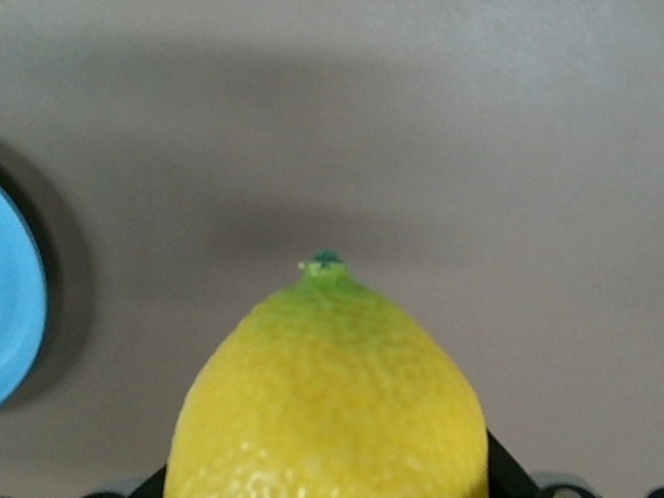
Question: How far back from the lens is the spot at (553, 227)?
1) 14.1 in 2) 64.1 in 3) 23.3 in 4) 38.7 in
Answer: 1)

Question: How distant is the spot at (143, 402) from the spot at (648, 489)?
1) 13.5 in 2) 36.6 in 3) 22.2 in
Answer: 1)

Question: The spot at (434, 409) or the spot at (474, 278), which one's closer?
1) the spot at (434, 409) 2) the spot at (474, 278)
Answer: 1)

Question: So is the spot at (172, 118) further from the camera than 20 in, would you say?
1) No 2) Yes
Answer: 1)

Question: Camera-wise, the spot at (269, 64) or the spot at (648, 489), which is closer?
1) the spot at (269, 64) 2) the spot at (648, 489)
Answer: 1)

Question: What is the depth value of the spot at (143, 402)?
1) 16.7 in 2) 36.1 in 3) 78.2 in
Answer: 1)

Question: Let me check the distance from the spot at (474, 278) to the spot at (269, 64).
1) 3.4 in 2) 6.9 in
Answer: 2)

